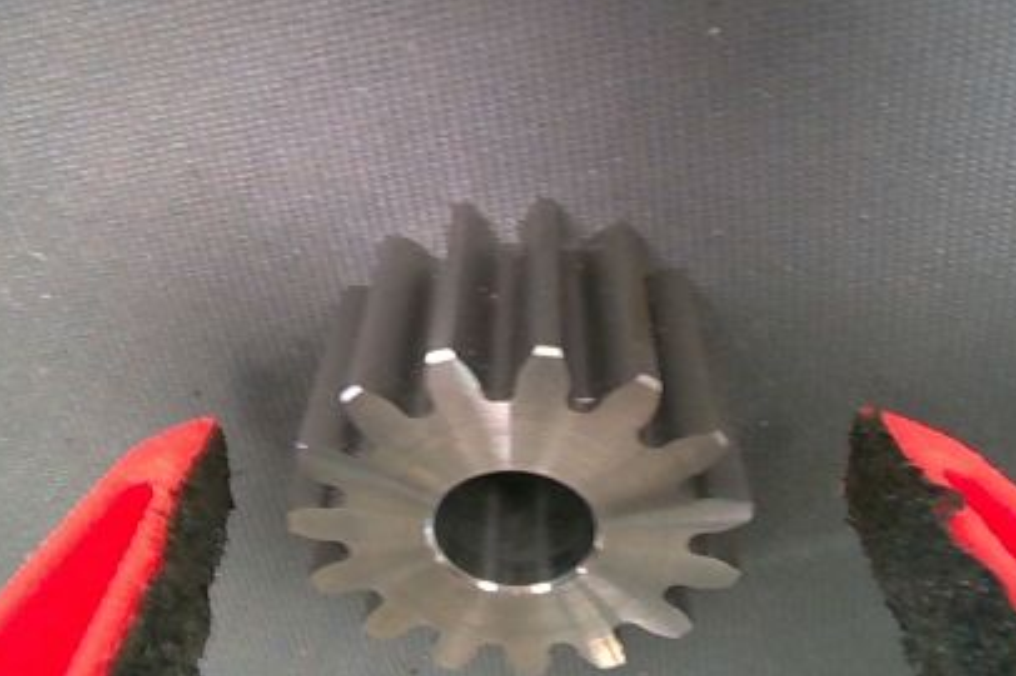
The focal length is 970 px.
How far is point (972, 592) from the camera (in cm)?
7.4
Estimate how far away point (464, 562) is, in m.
0.091
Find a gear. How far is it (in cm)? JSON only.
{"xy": [461, 466], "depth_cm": 8.4}
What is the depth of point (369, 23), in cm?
9.0
